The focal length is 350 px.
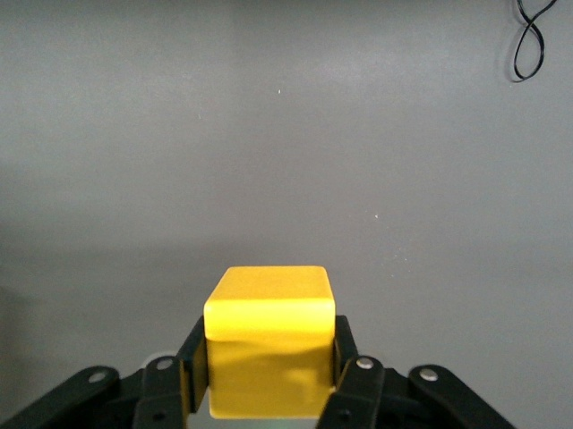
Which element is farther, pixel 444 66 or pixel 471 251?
pixel 471 251

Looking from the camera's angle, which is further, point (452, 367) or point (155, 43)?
point (452, 367)

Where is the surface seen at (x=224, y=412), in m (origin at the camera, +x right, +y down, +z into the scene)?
(-0.025, 0.075, 0.131)

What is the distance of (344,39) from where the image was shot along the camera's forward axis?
478mm

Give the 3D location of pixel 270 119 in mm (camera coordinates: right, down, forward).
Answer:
(-26, -141, 505)

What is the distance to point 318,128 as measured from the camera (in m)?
0.505

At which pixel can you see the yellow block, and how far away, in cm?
(269, 331), 12.7 cm

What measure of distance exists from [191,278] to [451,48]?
0.518 meters

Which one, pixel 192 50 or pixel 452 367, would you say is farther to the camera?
pixel 452 367

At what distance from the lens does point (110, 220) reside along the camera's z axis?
54.8 centimetres

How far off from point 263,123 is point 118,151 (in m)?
0.225

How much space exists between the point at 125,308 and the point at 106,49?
1.333ft

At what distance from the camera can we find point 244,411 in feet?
0.428

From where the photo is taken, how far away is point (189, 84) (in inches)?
19.58

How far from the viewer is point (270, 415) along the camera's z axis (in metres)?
0.130

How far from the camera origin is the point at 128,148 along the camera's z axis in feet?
1.711

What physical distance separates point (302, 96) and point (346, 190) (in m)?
0.153

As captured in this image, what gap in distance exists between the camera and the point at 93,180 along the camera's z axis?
0.534 metres
